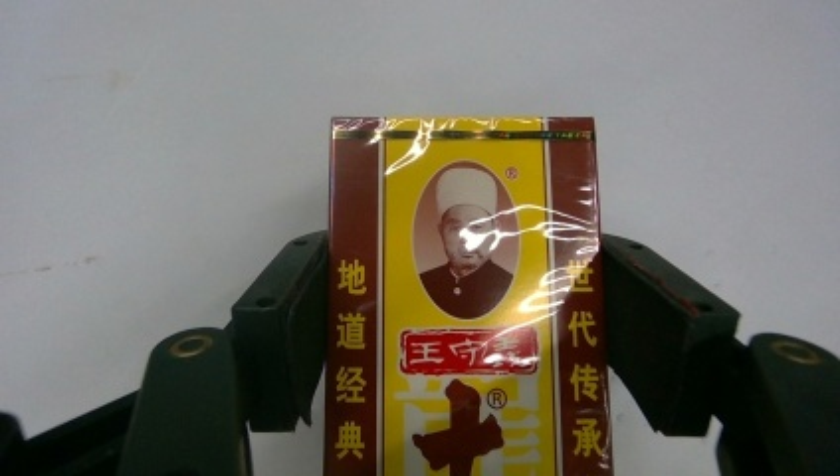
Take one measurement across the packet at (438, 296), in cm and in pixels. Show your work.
Physical size: about 5.4 cm
Endpoints: (331, 296), (601, 296)
Size in pixels = 601 - 331 = 270 px
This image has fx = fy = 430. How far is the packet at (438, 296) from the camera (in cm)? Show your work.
Distance from the camera = focal length * physical size / size in pixels = 430 * 5.4 / 270 = 8.6 cm
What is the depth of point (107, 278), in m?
0.133
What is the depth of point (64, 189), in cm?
14.3
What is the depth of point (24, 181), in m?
0.144
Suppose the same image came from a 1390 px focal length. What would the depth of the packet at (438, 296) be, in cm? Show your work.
Distance from the camera = focal length * physical size / size in pixels = 1390 * 5.4 / 270 = 27.8 cm
